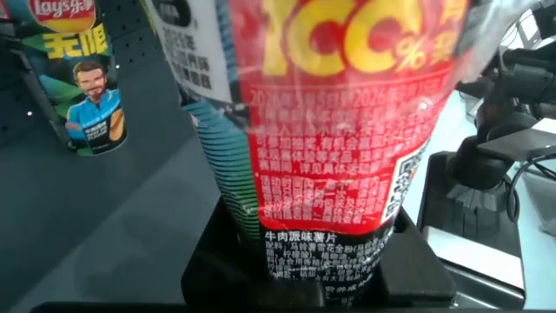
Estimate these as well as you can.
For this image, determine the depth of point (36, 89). 0.233 meters
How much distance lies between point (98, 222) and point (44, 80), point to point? 0.125 meters
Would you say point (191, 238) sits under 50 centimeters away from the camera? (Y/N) Y
